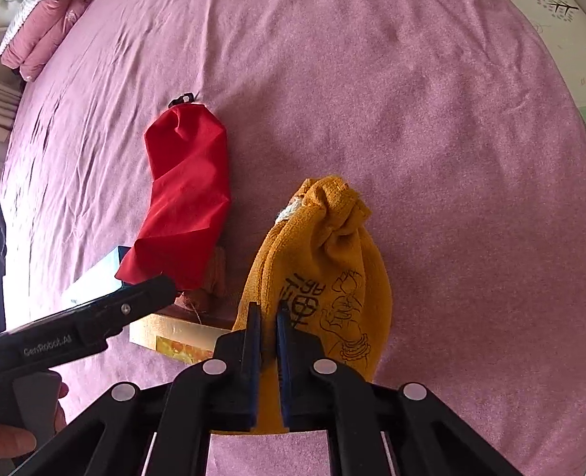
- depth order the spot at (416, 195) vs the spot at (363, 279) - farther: The spot at (416, 195)
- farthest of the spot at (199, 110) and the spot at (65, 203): The spot at (65, 203)
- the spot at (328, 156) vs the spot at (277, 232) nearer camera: The spot at (277, 232)
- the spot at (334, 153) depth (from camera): 22 cm
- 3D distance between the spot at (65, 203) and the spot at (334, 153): 50 cm
